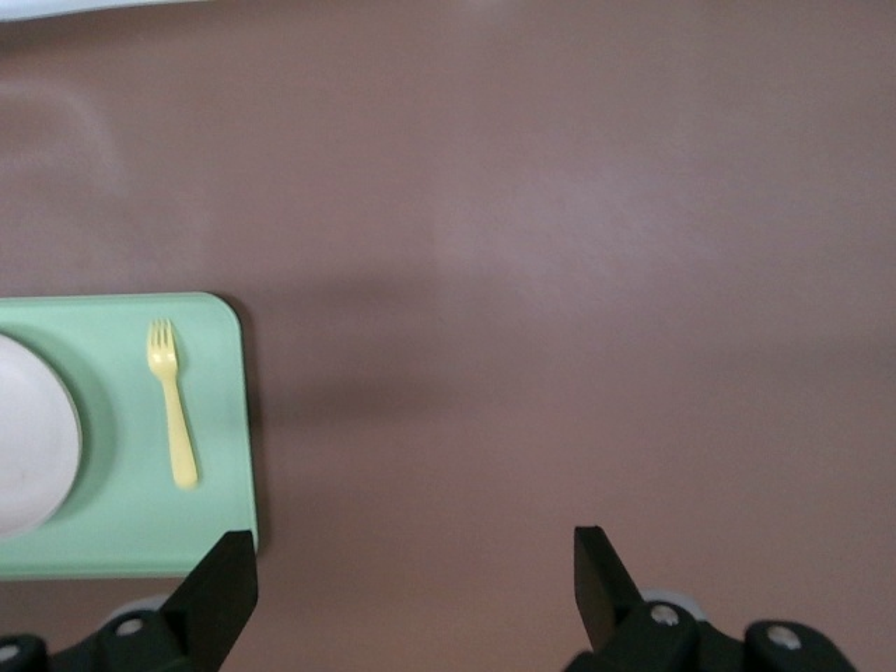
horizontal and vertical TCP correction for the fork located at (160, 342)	Left: 9.9 inches; up: 0.7 inches
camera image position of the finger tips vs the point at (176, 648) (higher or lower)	Higher
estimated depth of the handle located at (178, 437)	19.7 inches
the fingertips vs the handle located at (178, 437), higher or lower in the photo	Lower
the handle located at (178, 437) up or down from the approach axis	Down
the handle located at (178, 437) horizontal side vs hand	Left
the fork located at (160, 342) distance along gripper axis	13.1 inches
